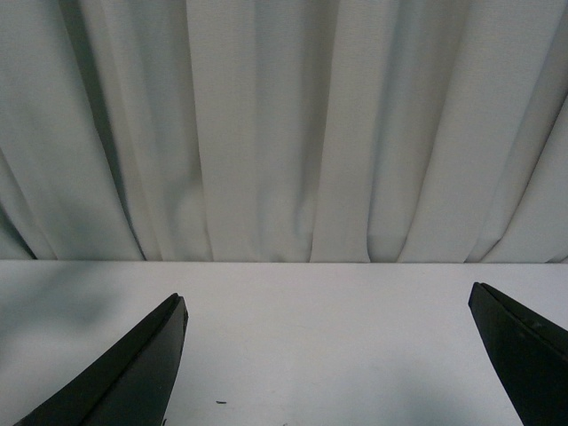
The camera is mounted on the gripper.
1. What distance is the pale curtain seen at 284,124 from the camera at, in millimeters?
386 mm
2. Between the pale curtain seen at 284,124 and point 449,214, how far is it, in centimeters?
24.0 cm
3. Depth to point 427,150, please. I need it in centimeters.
41.7 cm
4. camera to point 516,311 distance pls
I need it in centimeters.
8.3 cm
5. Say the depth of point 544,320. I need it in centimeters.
7.9 cm
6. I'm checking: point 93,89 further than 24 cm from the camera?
yes
